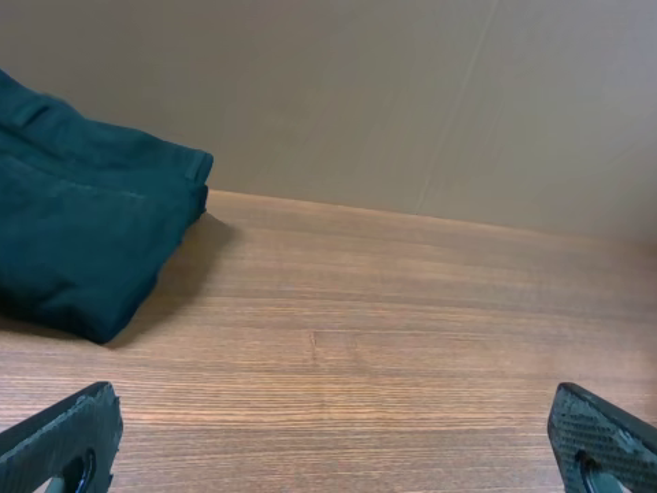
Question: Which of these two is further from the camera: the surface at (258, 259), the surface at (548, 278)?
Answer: the surface at (548, 278)

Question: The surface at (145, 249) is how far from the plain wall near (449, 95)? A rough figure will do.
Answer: 43 cm

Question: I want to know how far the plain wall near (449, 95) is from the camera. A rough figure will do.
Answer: 58 cm

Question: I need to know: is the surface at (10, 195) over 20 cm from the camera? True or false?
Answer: true

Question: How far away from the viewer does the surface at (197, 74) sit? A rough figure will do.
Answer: 53 cm

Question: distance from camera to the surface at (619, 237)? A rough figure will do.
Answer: 75 cm

